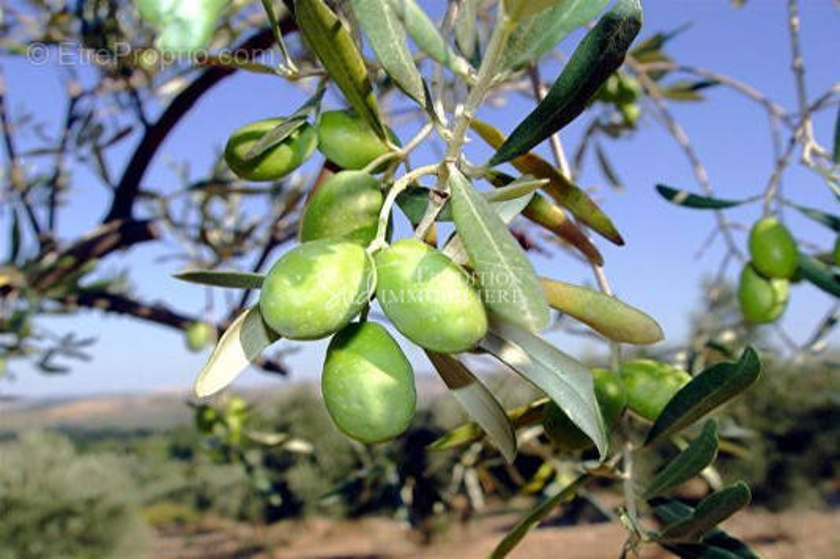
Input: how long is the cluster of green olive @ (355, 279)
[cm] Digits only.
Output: 6.5
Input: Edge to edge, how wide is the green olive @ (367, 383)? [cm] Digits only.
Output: 2.0
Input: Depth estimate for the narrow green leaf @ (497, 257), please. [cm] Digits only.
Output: 20.4
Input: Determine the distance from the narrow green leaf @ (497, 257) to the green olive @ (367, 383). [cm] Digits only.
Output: 4.3
